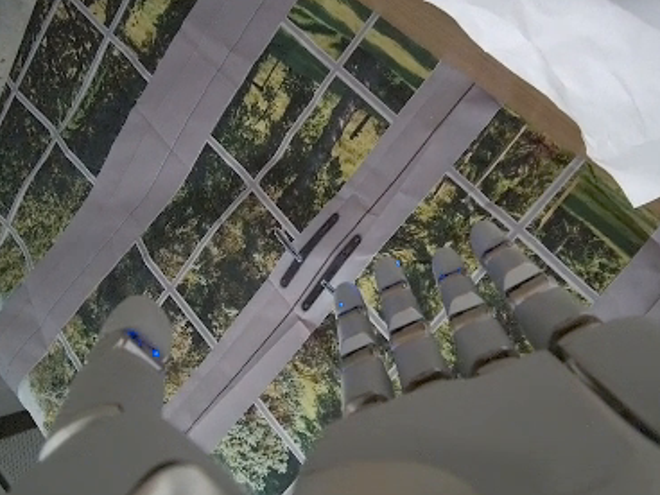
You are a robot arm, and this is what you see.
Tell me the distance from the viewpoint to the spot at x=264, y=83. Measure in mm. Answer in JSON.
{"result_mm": 645}
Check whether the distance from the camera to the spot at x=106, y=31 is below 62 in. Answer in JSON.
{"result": true}
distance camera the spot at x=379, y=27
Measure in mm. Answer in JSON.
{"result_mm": 579}
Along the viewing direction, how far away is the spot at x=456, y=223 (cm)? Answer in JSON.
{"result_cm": 50}
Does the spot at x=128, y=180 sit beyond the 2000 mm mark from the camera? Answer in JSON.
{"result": false}
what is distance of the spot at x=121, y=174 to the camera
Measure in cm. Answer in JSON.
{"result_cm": 76}
